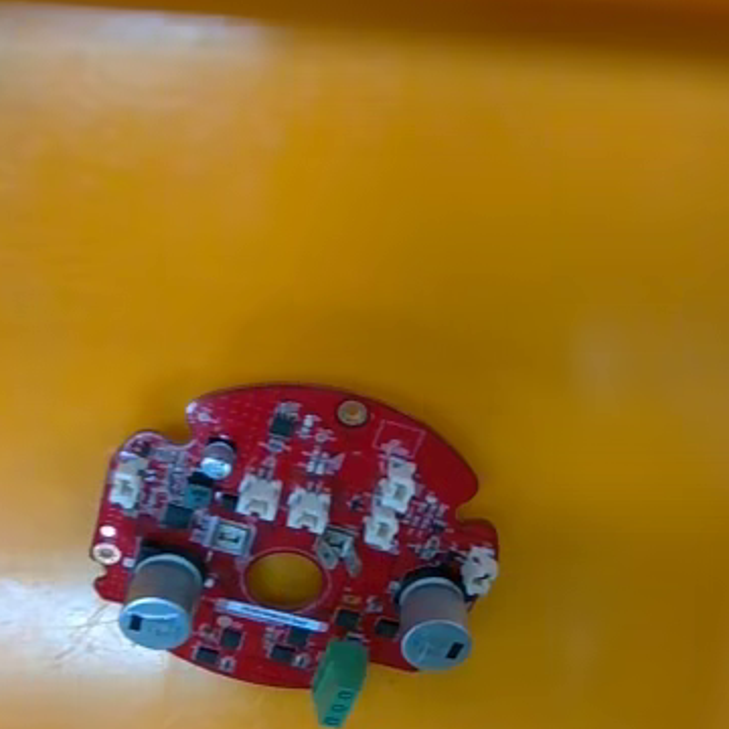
<question>Is the circuit board more than 22 cm wide, edge to edge?
Options: No | Yes</question>
<answer>No</answer>
